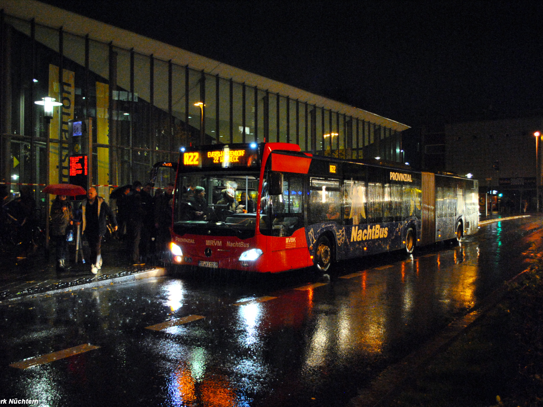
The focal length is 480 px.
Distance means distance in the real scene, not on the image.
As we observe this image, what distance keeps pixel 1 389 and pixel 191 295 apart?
15.6 ft

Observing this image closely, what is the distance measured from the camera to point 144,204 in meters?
12.7

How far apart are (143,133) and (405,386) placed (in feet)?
66.2

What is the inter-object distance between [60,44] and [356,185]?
1404 centimetres

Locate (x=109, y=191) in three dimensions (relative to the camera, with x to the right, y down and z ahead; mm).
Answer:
(-6894, -526, 20768)

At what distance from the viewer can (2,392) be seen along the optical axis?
14.6ft

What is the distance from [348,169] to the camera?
12833mm

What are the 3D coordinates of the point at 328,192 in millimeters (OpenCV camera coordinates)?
(1417, -281, 11893)

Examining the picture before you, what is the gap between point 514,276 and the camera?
11.2 m

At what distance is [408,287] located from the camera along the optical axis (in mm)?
10071

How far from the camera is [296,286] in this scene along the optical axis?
1035cm

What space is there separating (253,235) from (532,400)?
23.1 ft

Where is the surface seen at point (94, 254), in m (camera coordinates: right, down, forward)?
(-4.00, 1.16, 11.01)

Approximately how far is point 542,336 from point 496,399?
700mm

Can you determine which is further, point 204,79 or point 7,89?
point 204,79

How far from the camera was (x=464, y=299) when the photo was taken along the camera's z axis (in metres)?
8.77

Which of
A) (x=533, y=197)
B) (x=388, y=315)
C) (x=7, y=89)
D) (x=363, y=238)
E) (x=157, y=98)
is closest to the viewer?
(x=388, y=315)

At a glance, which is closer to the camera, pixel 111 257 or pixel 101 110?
pixel 111 257

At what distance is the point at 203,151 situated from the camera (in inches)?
423

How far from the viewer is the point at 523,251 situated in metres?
16.8

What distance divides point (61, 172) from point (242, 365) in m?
16.3

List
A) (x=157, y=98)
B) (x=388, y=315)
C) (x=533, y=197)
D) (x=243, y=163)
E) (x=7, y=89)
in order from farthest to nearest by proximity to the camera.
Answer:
(x=533, y=197) > (x=157, y=98) > (x=7, y=89) > (x=243, y=163) > (x=388, y=315)

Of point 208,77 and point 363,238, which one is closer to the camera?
point 363,238
